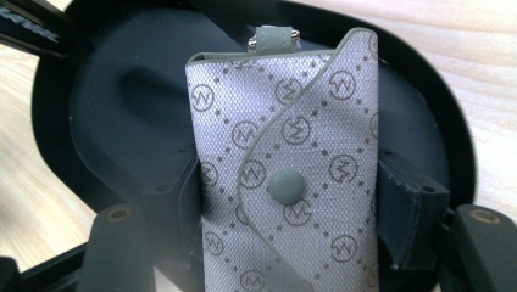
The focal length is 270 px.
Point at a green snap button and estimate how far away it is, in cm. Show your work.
Location: (285, 187)
Edges: (271, 178), (302, 194)
Span in the image = √((302 - 271)² + (194 - 178)²) = 35 px
Real span ≈ 1.0 cm
Distance from the camera = focal length × real span / span in the image = 270 × 1.0 / 35 = 7.7 cm
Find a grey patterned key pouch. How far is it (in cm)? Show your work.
Location: (284, 102)
Edges: (200, 159), (376, 159)
Span in the image = 376 - 200 = 176 px
Real span ≈ 5.4 cm
Distance from the camera = focal length × real span / span in the image = 270 × 5.4 / 176 = 8.3 cm
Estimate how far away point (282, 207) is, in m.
0.08
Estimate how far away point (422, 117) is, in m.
0.12
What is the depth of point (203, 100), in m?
0.08
